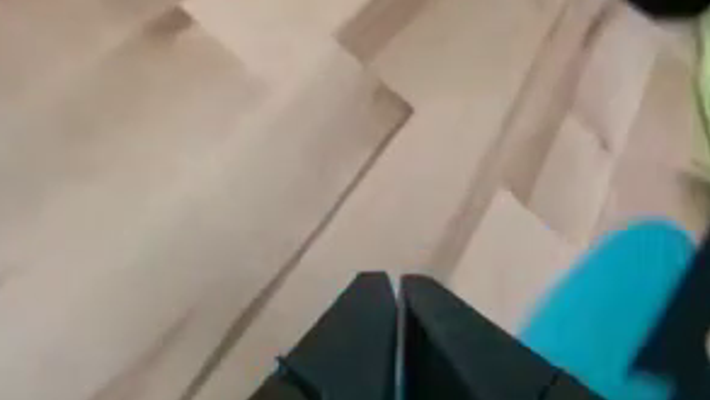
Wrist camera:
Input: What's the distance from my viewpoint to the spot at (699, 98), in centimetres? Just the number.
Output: 42.7
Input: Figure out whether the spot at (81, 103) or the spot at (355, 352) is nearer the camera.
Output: spot at (355, 352)
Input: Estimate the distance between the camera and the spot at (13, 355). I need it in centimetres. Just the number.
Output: 17.8
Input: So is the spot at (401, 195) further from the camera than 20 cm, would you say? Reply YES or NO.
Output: YES.
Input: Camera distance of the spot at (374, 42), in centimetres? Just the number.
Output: 30.5
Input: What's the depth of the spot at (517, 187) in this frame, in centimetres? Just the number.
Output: 30.5
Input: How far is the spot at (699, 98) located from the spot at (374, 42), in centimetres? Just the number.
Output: 21.6
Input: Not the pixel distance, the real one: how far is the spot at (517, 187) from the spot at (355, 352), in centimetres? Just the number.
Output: 23.4
